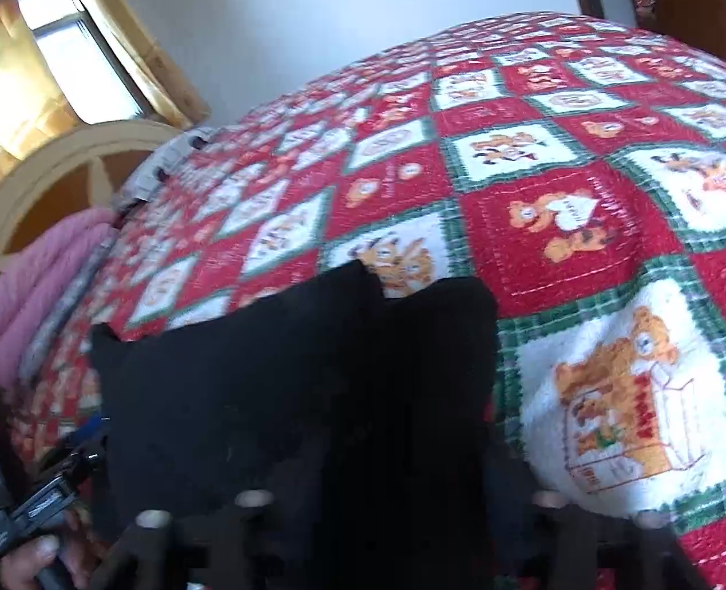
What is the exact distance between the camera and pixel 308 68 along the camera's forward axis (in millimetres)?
1966

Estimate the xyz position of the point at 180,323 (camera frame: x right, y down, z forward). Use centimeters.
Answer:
(-16.2, 2.0, 28.2)

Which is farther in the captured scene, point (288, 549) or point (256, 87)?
point (256, 87)

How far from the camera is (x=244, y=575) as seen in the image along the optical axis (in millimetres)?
46

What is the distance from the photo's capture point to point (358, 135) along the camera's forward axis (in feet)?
1.300

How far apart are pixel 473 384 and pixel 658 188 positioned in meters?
0.129

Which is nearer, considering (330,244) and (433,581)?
(433,581)

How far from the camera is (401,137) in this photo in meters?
0.317

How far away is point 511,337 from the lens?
0.121 meters

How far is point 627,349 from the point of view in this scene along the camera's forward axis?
0.089 m

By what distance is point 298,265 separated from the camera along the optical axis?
9.39 inches

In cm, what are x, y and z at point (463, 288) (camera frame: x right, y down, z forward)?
(3.9, -0.3, 13.4)

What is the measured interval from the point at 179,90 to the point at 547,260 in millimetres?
2113

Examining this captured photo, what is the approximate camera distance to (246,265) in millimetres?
288

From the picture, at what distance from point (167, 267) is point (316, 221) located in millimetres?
236

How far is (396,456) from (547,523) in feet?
0.178

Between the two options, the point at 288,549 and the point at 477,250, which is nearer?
the point at 288,549
